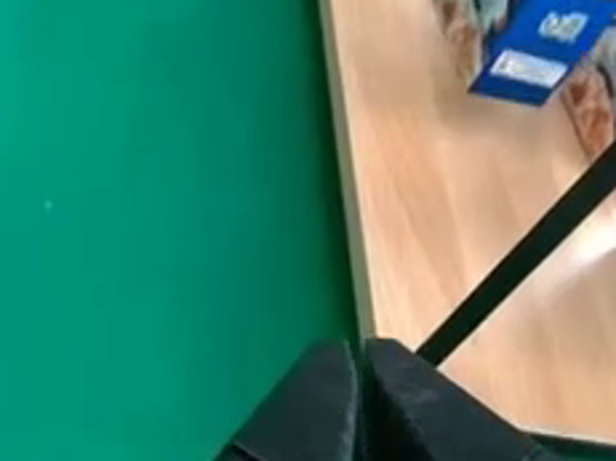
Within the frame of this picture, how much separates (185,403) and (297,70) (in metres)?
0.217

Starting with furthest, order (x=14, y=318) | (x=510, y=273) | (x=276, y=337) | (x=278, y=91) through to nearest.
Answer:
(x=278, y=91)
(x=276, y=337)
(x=14, y=318)
(x=510, y=273)

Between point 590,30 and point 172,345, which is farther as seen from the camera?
point 590,30

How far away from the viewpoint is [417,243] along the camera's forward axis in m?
0.353

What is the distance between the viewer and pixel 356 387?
0.090 meters

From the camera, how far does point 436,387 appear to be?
89 mm

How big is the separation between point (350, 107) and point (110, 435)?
7.13 inches

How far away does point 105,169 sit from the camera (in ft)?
1.211

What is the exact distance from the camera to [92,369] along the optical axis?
0.307 meters

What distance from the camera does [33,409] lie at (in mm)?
289

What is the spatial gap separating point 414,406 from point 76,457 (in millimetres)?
225

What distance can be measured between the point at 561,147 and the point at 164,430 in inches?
9.91

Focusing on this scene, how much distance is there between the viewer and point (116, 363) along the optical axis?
312 millimetres

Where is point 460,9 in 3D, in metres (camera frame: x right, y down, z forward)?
(0.070, -0.102, 0.405)

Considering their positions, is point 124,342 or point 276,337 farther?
point 276,337

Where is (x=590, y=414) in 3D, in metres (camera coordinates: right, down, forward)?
(0.107, 0.070, 0.331)

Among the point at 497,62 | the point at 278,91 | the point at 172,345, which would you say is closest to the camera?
the point at 172,345

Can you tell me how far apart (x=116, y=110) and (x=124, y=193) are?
0.049 metres

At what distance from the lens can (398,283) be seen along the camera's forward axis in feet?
1.095

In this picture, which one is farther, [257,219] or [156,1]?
[156,1]

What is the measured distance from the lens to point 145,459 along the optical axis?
0.963ft

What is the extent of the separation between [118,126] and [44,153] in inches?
1.58

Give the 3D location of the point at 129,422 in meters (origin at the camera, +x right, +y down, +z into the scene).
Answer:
(-0.062, 0.066, 0.300)
